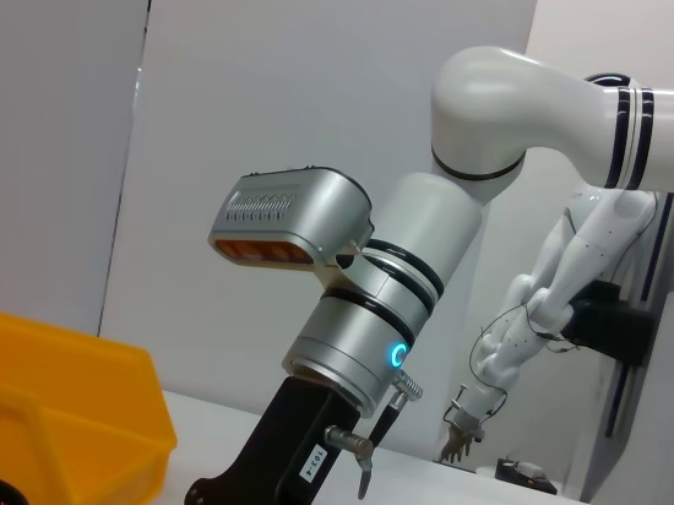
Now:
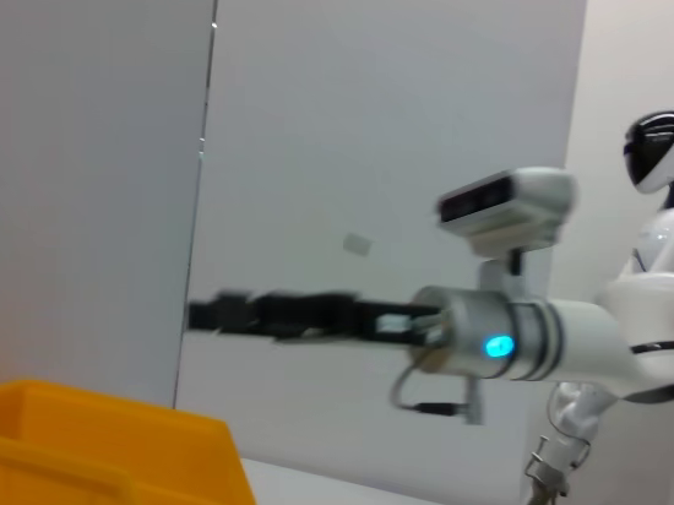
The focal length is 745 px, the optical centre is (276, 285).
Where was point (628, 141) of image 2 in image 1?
hidden
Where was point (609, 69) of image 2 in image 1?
[560, 26]
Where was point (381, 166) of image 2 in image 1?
[327, 99]
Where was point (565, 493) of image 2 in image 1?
[480, 439]
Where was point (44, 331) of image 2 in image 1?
out of view
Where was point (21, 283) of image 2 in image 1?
out of view
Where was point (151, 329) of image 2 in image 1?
[76, 253]
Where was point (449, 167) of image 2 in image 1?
[395, 106]
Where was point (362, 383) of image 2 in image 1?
[292, 321]
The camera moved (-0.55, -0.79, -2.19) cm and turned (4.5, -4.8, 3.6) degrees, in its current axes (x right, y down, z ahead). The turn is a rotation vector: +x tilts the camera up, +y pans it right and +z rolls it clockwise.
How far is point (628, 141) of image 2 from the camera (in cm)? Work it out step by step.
Same point in image 1: hidden, so can't triangulate
Estimated depth ≈ 192.1 cm
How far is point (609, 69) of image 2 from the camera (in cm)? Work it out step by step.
Same point in image 1: (560, 26)
Lens distortion: small
With the camera's turn undone = (560, 26) rotated by (-4.5, 4.8, -3.6) degrees = (610, 63)
Shift in y = 63 - 69 = -6 px, too small to triangulate
Estimated depth ≈ 218.9 cm
